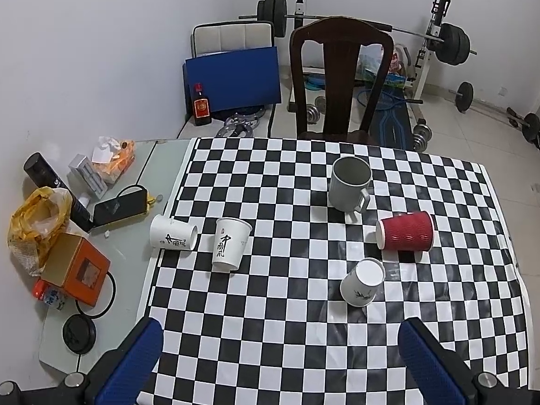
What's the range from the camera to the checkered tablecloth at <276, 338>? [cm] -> 49 centimeters
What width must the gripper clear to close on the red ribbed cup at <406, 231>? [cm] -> 8 centimeters
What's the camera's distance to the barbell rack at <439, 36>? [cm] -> 142 centimeters
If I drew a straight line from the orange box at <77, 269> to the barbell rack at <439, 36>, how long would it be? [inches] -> 92 inches
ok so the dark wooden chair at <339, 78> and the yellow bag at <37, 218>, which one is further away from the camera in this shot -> the dark wooden chair
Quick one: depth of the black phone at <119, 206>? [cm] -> 62 centimeters
